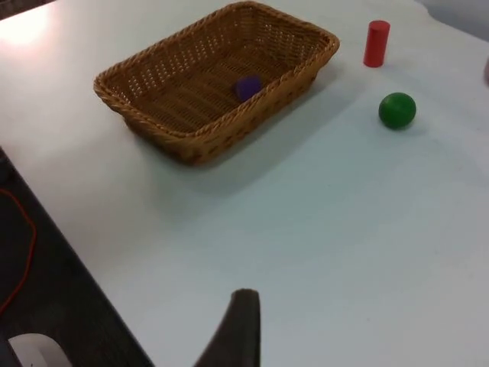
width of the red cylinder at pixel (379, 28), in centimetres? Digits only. 2.7
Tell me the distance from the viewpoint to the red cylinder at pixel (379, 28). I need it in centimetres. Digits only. 65.3
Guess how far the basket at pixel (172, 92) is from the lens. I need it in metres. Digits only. 0.662
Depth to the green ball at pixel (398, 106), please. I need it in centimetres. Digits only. 57.3
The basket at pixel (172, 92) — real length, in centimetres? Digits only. 29.1
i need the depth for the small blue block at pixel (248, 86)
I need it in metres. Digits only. 0.617
